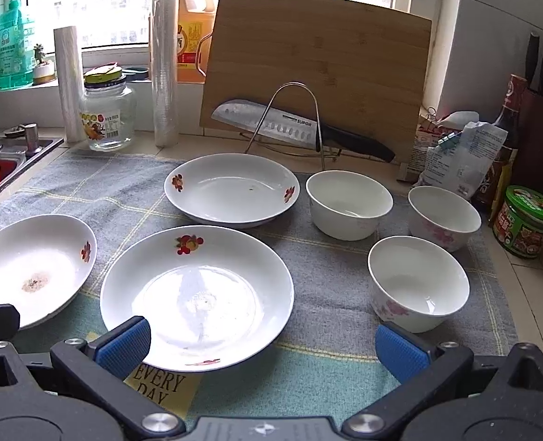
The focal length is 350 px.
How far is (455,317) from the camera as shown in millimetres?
342

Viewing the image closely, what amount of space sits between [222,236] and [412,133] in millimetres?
355

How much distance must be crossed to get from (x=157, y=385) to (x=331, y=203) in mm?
326

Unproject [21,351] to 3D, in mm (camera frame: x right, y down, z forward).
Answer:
(-240, 122, 256)

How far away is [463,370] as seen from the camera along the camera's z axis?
74 mm

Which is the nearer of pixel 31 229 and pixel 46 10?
pixel 31 229

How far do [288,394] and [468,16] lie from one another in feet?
2.095

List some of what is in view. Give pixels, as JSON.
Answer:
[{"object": "wire rack", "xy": [318, 118]}]

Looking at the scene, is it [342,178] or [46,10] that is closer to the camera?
[342,178]

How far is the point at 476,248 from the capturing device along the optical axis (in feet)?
1.482

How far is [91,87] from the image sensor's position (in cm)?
54.7

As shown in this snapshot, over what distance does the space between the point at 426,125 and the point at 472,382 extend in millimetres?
573

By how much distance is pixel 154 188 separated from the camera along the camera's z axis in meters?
0.507

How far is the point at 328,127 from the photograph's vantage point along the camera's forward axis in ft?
1.736

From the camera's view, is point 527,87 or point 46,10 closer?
point 527,87

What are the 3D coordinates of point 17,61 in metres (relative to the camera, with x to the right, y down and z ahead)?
(-0.644, -0.422, 0.653)

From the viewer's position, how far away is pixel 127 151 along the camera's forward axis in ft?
2.008

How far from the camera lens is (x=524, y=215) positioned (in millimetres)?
418
